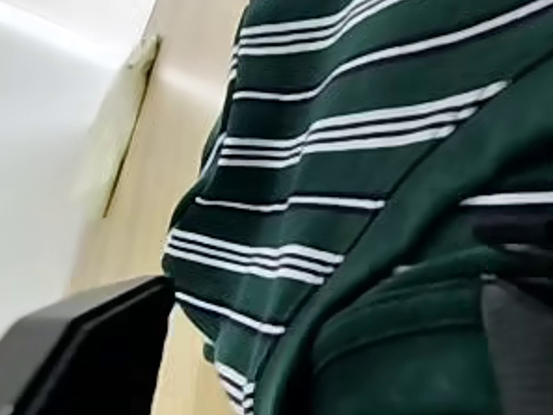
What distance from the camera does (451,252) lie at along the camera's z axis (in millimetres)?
105

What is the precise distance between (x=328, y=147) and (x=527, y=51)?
59 millimetres

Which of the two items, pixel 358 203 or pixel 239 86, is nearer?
pixel 358 203

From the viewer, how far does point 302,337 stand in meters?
0.130

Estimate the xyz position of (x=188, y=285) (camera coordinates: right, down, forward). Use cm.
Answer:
(-3.2, 2.9, 21.0)

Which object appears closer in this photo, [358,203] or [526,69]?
[526,69]

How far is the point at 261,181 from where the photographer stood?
7.87 inches

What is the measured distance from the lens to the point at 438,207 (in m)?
0.109

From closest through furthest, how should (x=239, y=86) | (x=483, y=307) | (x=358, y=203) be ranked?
(x=483, y=307), (x=358, y=203), (x=239, y=86)

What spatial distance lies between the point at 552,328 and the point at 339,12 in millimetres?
151

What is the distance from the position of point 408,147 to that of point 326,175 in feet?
0.102

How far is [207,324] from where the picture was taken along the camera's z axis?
0.635 ft

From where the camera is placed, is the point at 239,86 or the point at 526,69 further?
the point at 239,86

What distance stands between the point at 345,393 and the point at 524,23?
0.272 feet

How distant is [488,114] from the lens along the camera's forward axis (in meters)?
0.105

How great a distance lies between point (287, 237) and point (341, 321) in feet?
0.132

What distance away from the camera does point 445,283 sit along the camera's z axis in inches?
4.05

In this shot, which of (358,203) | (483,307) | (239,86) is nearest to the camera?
(483,307)

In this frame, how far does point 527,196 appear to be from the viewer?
9.4cm

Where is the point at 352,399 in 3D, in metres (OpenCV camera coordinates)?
(0.016, 0.040, 0.116)

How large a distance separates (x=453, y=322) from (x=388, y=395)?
21 mm

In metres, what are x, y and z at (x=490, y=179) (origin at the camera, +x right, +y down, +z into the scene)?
(0.039, -0.005, 0.100)

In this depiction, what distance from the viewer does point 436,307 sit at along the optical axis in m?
0.103
